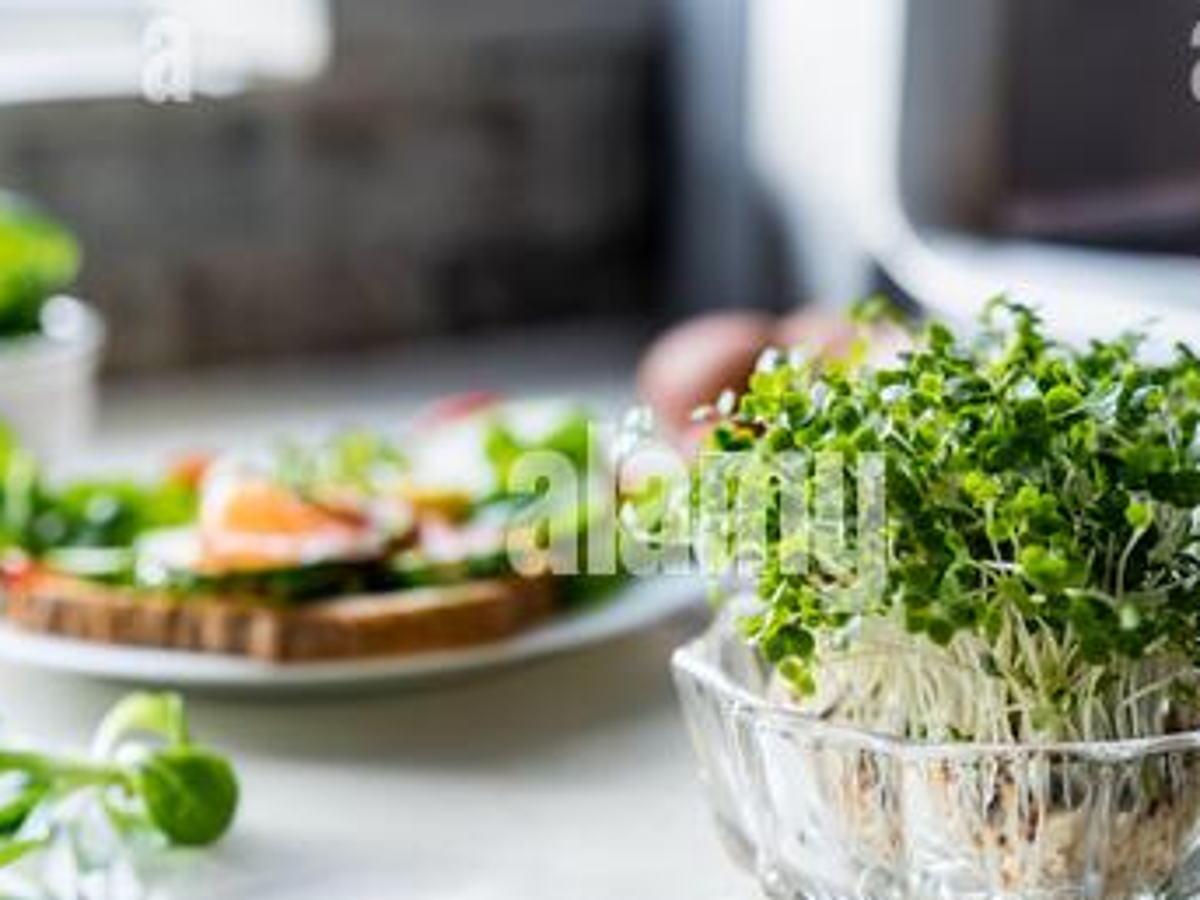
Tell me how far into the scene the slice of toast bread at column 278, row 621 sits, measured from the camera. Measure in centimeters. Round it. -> 93 centimeters
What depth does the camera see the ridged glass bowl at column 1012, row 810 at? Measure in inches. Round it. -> 30 inches
